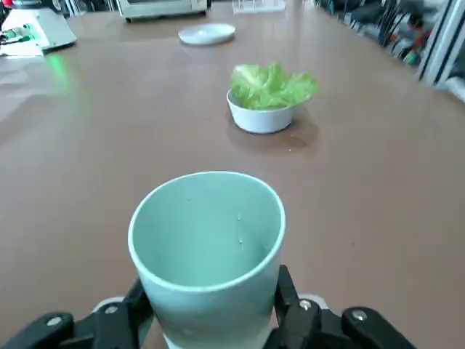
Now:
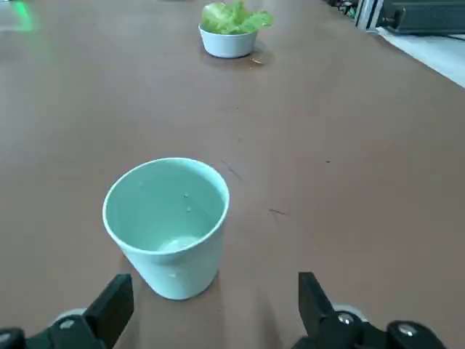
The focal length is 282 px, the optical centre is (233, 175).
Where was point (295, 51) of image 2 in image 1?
[345, 121]
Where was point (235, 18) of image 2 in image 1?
[270, 84]
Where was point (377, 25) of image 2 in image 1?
[449, 76]
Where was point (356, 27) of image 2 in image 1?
[420, 80]
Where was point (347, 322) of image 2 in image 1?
on the gripper
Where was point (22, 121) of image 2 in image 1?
[8, 240]
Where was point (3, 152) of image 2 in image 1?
out of view
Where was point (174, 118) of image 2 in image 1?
hidden
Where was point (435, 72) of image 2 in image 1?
out of view
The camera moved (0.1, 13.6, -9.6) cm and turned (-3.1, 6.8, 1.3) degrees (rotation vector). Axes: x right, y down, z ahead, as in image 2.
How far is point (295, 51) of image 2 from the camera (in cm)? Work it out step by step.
In image 1: (345, 121)
Lens distortion: small
Corrected for the turn = (345, 121) rotated by (3.1, -6.8, -1.3) degrees = (308, 105)
Shift in y = 105 − 51 = 54 px
Pixels from centre = 105 − 175 = -70 px
Depth = (focal length × move down − pixels from centre × move ahead) / shift = (282 × 13.6 − (-70) × (-9.6)) / 54 = (3835.2 − 672) / 54 = 3163.2 / 54 = 58.6 cm
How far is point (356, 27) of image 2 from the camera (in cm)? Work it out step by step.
In image 1: (420, 80)
Lens distortion: small
Corrected for the turn = (420, 80) rotated by (3.1, -6.8, -1.3) degrees = (376, 66)
Shift in y = 66 − 27 = 39 px
Pixels from centre = 66 − 175 = -109 px
Depth = (focal length × move down − pixels from centre × move ahead) / shift = (282 × 13.6 − (-109) × (-9.6)) / 39 = (3835.2 − 1046.4) / 39 = 2788.8 / 39 = 71.5 cm
